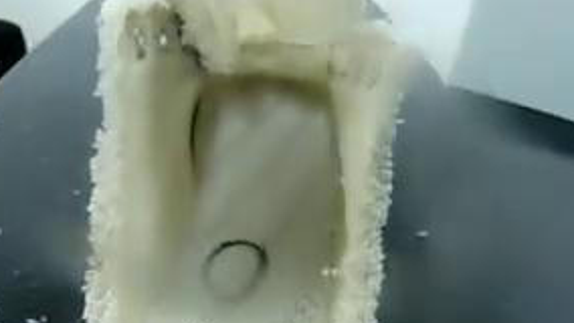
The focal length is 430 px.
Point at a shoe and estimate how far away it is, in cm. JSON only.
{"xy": [235, 263], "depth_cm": 15.9}
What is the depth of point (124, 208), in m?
0.118
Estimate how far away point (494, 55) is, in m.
0.316
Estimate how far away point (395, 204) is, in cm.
21.8
